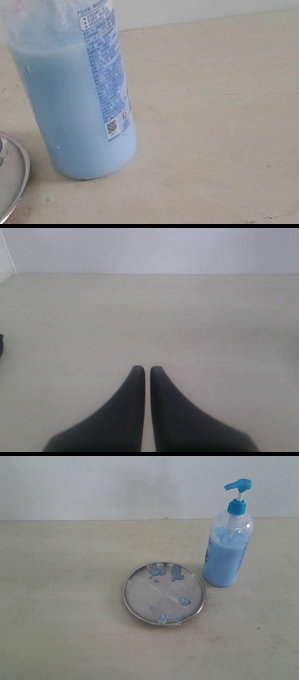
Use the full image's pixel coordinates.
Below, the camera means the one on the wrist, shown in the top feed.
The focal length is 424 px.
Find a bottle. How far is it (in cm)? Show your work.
Position in the image: (78, 105)
Endpoints: (24, 85), (123, 67)
Apparent size = √((123 − 24)² + (85 − 67)²) = 101 px
Actual size ≈ 8.1 cm
Distance from the camera = focal length × actual size ÷ apparent size = 424 × 8.1 ÷ 101 = 34.0 cm
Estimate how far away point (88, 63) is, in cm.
31.9
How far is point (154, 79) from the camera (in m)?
0.51
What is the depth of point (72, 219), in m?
0.35
